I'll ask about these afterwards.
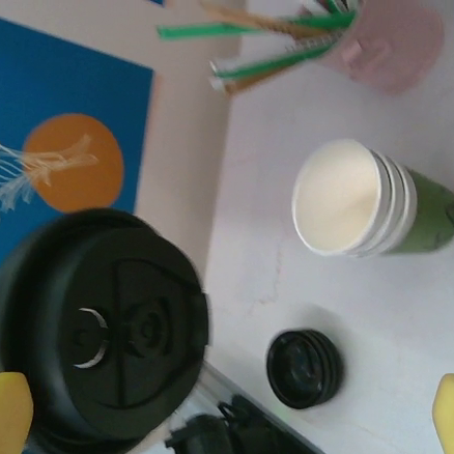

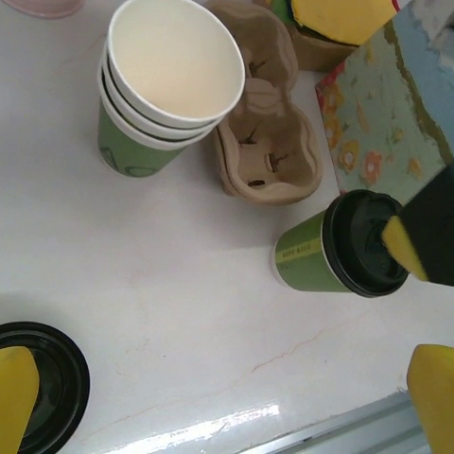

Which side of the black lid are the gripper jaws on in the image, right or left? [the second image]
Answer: left
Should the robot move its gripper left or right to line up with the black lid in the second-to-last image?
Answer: left
